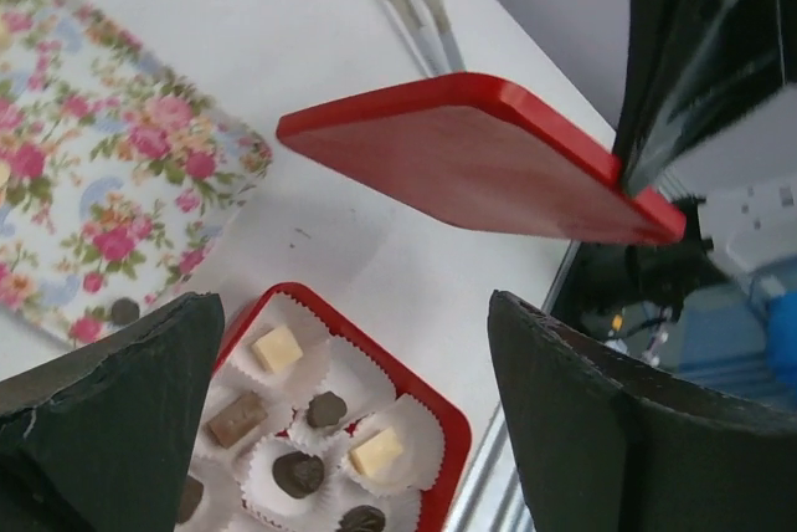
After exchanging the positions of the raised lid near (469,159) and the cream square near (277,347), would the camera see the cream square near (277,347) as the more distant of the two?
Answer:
no
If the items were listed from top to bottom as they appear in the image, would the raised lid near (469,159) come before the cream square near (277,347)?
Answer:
yes
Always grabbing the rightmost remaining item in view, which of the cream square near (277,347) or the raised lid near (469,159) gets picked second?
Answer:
the cream square
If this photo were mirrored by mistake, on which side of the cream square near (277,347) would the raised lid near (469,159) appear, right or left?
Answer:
left
